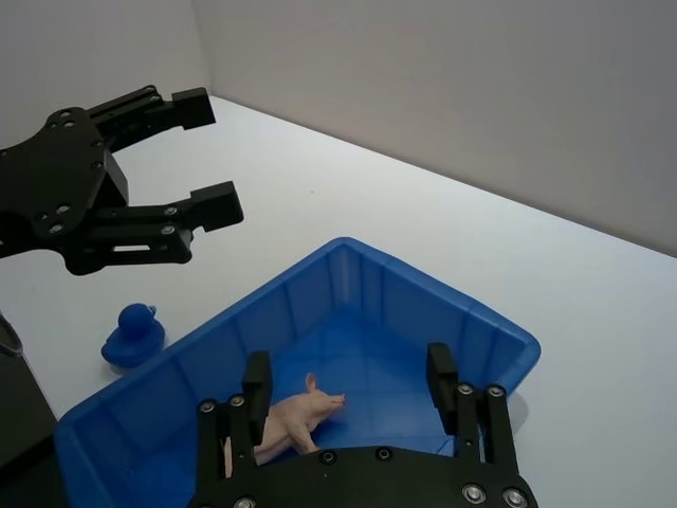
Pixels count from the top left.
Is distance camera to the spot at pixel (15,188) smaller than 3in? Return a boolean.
False
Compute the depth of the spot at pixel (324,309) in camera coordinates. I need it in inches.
14.3in
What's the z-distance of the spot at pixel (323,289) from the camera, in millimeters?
353mm
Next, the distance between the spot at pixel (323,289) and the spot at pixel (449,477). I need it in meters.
0.252m
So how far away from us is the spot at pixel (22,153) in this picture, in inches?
7.1in
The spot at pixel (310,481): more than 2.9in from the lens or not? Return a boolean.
True
